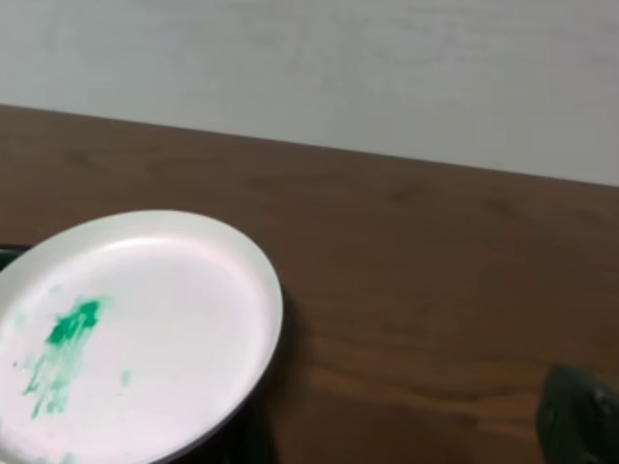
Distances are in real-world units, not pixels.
<question>I want to know how far point [131, 370] is from point [525, 224]. Reply in plain English.</question>
<answer>36.6 cm</answer>
<question>I need to know if point [152, 238] is closer than 17 cm to the camera.</question>
<answer>no</answer>
<question>Need to know the nearer one: point [131, 370] or point [197, 16]. Reply in plain English.</question>
<answer>Point [131, 370] is closest.</answer>
<question>Not the pixel distance, the real one: how far is point [21, 272] from point [152, 238]? Reply in plain English.</question>
<answer>Looks like 8.5 cm.</answer>
<question>Between point [309, 409] and point [272, 159], which is at greater depth? Reply in plain English.</question>
<answer>Point [272, 159] lies farther out.</answer>
<question>Which lies at a shorter distance from the camera: point [21, 272] or point [525, 224]? Reply in plain English.</question>
<answer>Point [21, 272] is nearer the lens.</answer>
